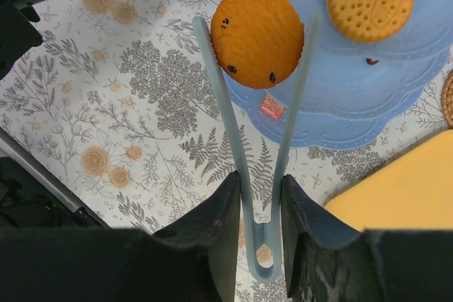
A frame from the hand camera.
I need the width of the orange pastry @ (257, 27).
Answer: 1.6 inches
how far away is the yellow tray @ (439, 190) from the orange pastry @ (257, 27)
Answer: 13.8 inches
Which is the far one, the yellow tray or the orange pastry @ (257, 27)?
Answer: the yellow tray
